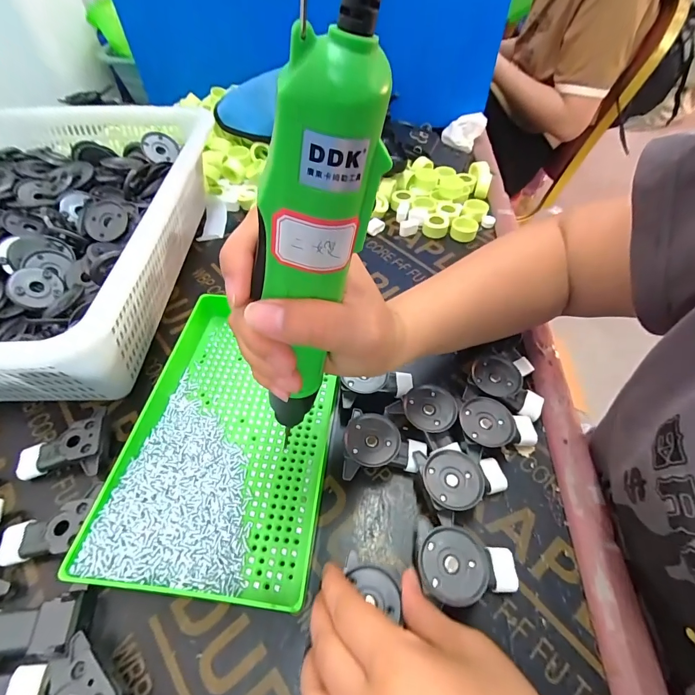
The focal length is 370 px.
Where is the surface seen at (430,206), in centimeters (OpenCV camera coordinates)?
(11.5, -19.6, 51.7)

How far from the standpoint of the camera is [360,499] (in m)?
0.28

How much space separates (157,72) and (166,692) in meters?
0.82

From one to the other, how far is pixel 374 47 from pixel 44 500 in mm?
383

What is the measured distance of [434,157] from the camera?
1.928ft

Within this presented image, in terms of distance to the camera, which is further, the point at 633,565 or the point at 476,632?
the point at 633,565

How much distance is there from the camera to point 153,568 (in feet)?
0.75

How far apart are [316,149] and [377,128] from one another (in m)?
0.02

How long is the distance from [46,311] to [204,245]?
19.3cm

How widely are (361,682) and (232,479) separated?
0.15m

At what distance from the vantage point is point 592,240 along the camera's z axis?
0.28 m

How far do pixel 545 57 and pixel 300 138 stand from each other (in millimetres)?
1107

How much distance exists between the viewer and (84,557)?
0.23m

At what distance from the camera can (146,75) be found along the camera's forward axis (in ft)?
2.12

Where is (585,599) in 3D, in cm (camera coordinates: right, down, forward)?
(15.6, 16.6, 24.4)

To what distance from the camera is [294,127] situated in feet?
0.38

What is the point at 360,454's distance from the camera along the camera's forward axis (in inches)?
11.04

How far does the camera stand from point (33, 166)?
44.2 centimetres

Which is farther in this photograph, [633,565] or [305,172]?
[633,565]

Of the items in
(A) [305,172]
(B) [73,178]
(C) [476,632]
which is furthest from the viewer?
(B) [73,178]

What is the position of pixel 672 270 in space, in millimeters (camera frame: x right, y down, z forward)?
(199, -47, 228)

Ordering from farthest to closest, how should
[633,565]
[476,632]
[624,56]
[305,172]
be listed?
[624,56]
[633,565]
[476,632]
[305,172]

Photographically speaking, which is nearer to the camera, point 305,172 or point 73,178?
point 305,172
